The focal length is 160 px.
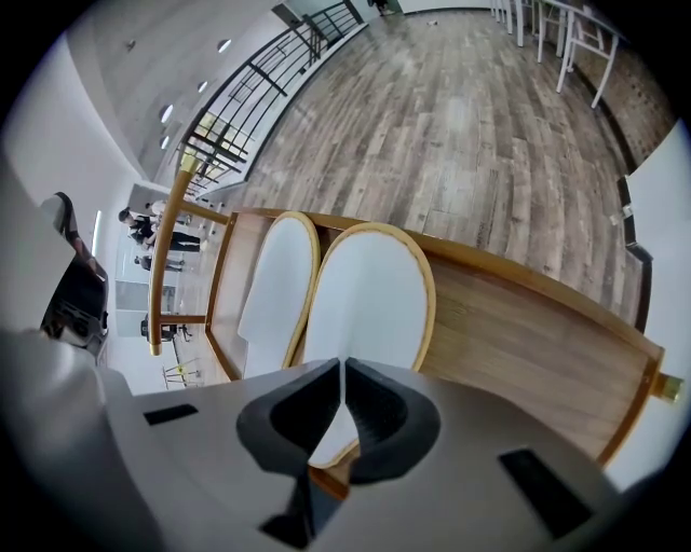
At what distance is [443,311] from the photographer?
107 millimetres

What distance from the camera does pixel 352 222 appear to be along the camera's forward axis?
13.9 centimetres

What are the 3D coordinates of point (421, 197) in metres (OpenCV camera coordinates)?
(0.396, -0.429, 0.744)

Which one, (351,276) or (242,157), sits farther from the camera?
(242,157)

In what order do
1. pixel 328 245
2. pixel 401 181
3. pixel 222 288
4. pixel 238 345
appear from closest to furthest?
pixel 328 245, pixel 238 345, pixel 222 288, pixel 401 181

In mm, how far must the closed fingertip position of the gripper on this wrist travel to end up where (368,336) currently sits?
28

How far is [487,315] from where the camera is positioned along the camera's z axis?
0.091 metres

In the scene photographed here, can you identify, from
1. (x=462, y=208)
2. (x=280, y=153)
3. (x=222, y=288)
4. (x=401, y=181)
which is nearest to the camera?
(x=222, y=288)

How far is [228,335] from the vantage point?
25.7 cm

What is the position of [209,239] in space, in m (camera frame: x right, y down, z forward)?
(-2.408, -0.740, 2.402)

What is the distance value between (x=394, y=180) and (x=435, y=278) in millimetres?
940

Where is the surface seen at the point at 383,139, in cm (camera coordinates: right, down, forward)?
(26.4, -95.4, 88.3)

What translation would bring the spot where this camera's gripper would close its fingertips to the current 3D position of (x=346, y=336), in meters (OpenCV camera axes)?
(0.008, -0.012, 0.009)

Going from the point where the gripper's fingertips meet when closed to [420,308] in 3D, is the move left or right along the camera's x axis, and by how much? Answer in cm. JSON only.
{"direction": "right", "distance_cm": 5.7}

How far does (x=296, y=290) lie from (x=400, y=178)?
951 millimetres

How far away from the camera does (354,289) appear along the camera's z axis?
11.7 centimetres

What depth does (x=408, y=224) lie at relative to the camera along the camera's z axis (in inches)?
30.15

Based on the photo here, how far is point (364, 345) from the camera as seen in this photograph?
0.361ft

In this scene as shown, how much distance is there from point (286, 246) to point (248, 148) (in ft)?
9.838

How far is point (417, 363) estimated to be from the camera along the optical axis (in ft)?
0.321

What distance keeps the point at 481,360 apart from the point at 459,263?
0.235ft

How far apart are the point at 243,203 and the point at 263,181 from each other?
45.2cm

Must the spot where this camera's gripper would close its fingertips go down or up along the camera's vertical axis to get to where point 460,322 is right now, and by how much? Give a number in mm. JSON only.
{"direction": "up", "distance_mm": 23}

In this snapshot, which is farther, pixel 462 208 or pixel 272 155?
pixel 272 155

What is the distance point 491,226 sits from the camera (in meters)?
0.571

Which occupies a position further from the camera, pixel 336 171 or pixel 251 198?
pixel 251 198

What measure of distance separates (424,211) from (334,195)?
605mm
